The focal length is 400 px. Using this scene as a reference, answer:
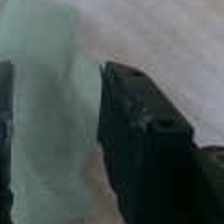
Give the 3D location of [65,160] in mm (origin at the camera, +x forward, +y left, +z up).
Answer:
(111, 13, -13)

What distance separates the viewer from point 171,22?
0.146m

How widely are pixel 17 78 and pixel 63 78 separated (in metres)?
0.013

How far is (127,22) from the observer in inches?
5.63

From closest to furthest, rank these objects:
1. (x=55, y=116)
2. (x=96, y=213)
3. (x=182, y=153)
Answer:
1. (x=182, y=153)
2. (x=55, y=116)
3. (x=96, y=213)

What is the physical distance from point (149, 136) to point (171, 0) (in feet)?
0.283

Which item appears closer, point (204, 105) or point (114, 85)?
point (114, 85)

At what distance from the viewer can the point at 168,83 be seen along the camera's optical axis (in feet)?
0.474

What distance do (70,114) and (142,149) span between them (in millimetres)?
40

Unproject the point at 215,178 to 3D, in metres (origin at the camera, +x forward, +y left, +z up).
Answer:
(0.070, -0.016, -0.010)

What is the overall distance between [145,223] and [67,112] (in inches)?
1.60

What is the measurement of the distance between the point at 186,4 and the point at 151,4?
0.012 m

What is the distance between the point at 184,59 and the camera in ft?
0.480

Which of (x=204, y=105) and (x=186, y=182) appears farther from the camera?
(x=204, y=105)

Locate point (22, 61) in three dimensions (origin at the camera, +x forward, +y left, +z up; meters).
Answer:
(0.108, 0.024, 0.014)

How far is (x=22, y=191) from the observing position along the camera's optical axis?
10.9 cm

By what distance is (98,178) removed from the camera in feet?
0.423

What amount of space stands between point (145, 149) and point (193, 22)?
0.281ft

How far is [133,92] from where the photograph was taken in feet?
0.270

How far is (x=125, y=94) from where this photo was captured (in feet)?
0.273

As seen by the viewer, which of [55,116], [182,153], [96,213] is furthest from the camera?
[96,213]

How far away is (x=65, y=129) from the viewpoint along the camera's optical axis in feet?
0.357

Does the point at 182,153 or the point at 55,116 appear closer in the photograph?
the point at 182,153
